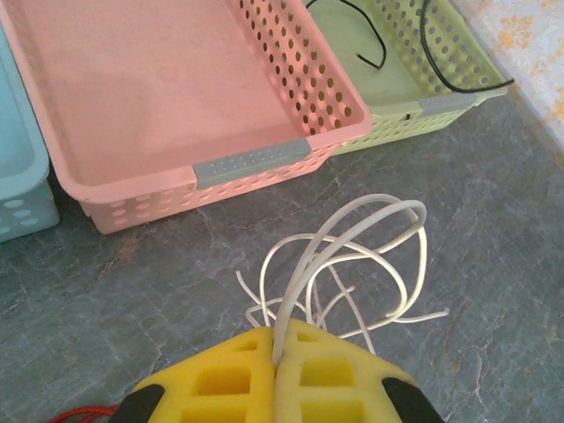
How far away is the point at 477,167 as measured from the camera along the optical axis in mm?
418

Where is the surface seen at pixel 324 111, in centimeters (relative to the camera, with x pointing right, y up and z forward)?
(4.0, 8.6, 29.5)

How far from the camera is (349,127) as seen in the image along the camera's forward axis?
0.248m

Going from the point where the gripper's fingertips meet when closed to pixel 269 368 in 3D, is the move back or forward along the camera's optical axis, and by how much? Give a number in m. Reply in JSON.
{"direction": "back", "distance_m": 0.027}

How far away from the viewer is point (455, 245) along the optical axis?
13.91 inches

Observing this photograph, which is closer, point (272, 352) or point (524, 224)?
point (272, 352)

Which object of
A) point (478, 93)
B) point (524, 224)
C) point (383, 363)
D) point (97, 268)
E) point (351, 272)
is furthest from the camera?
point (524, 224)

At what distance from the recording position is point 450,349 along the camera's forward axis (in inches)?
11.86

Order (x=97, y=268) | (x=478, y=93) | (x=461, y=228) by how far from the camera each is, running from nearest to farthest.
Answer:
(x=97, y=268) < (x=478, y=93) < (x=461, y=228)

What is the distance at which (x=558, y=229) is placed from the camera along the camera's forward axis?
0.423m

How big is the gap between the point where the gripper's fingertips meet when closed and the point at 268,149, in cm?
14.3

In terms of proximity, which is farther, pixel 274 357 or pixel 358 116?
pixel 358 116

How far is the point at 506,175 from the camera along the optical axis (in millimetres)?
432

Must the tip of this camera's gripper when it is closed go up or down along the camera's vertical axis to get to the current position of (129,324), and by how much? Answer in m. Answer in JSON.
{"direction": "down", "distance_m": 0.040}

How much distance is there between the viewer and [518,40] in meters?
0.536

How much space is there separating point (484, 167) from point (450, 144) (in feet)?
0.170

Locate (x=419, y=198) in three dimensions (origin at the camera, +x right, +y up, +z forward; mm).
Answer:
(150, 14, 364)

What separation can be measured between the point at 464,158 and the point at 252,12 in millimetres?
295

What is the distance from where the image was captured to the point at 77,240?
0.237 metres

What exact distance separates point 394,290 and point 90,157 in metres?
0.273

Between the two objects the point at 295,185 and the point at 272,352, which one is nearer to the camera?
the point at 272,352

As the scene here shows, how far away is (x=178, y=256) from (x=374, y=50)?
35.9 centimetres

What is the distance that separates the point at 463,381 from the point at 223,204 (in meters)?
0.252

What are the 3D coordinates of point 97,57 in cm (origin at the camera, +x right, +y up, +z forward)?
(-15.6, 13.4, 29.7)

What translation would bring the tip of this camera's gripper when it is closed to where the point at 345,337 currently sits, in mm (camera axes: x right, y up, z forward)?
(52, -64, 180)

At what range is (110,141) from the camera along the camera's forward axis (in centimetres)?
27.0

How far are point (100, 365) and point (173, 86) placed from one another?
230 millimetres
